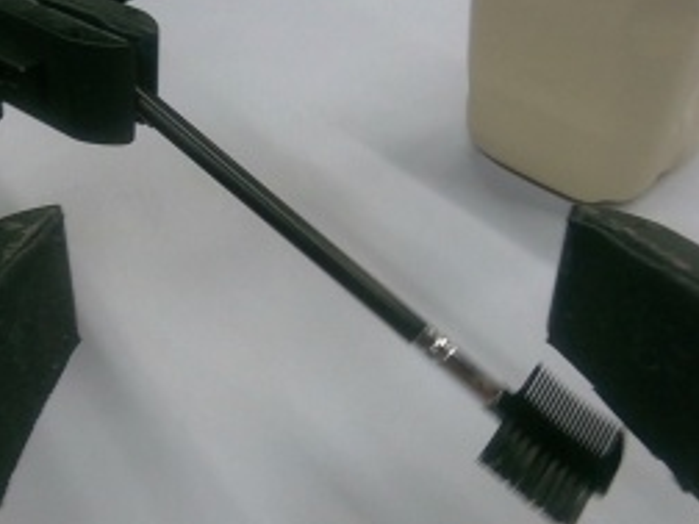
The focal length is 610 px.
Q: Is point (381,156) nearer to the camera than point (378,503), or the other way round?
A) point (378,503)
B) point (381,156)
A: A)
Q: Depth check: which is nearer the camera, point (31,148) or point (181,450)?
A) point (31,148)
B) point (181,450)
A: B)
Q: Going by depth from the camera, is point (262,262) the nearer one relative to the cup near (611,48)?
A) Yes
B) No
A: B)
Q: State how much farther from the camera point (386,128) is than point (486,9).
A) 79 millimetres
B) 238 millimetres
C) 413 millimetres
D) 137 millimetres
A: A)
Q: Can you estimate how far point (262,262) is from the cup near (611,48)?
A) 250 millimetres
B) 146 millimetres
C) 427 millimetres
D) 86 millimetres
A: B)
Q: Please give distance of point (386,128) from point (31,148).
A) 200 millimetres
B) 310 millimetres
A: A)
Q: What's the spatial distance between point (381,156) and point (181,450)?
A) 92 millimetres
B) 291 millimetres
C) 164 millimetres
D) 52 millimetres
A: C)
